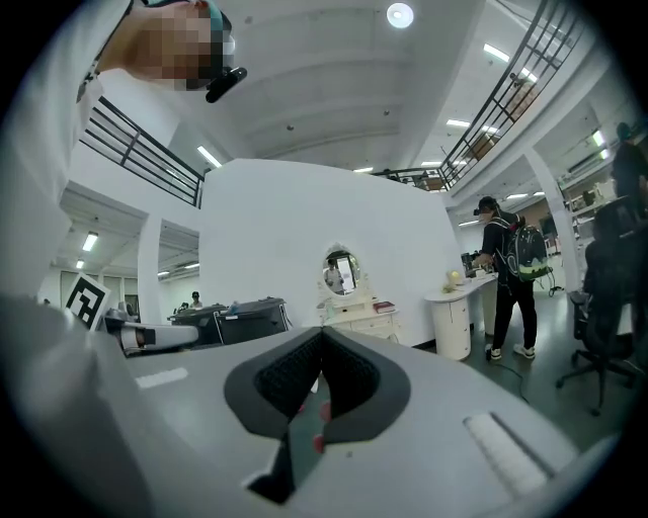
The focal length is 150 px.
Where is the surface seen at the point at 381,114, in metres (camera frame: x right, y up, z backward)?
(1.797, 4.516, -3.797)

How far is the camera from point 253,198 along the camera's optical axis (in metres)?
2.179

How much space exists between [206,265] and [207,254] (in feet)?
0.595

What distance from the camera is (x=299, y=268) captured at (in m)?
1.932

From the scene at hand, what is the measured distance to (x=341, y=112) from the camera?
3.759 m

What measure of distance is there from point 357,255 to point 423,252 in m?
0.896

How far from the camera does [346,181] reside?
6.860 ft

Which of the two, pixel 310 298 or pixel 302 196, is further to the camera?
pixel 302 196

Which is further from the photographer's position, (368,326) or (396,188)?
(396,188)

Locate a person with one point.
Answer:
(507, 275)

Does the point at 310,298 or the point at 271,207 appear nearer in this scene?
the point at 310,298

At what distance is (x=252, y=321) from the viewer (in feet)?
3.763

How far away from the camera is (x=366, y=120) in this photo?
4.052 meters

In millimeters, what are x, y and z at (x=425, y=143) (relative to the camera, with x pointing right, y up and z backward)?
(3468, 3850, -4077)

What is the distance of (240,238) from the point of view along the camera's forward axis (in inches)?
82.30

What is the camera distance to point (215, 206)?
2260mm

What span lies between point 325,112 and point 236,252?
15.665 feet

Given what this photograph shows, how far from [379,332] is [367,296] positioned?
0.510m

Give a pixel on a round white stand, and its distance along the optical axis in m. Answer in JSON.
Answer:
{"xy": [450, 322], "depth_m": 1.249}
